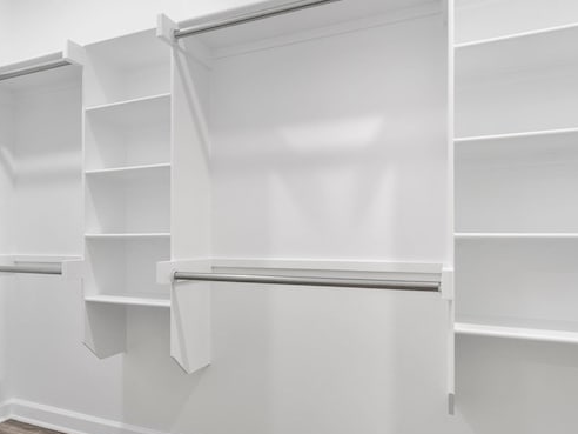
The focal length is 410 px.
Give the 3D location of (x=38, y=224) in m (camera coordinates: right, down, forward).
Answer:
(-1.60, 0.04, 2.58)

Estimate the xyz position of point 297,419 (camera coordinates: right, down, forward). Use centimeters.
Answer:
(4, 94, 191)

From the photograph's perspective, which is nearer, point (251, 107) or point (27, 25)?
point (251, 107)

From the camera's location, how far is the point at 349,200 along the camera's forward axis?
1.86m

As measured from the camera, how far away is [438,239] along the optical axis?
172cm

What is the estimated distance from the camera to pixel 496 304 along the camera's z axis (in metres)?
1.64

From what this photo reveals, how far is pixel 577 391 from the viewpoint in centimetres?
156

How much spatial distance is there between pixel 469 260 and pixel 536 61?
0.77 m

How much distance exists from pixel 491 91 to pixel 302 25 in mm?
854

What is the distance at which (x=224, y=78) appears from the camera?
2.09 meters

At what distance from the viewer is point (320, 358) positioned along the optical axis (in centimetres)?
188

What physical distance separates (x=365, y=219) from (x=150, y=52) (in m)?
1.39

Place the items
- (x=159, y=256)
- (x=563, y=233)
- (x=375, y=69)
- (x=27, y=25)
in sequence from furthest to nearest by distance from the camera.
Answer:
1. (x=27, y=25)
2. (x=159, y=256)
3. (x=375, y=69)
4. (x=563, y=233)

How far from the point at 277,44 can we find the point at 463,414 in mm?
1810

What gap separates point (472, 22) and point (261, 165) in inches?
41.9

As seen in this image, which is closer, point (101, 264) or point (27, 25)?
point (101, 264)

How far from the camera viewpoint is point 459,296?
65.7 inches

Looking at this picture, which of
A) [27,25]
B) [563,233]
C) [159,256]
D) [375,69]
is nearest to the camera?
[563,233]

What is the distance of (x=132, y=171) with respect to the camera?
198 centimetres

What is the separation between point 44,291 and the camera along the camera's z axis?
8.32ft

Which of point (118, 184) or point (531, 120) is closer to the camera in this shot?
point (531, 120)

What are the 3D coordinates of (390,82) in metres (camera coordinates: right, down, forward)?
(0.44, -0.58, 1.81)

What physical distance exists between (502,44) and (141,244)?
1879 mm
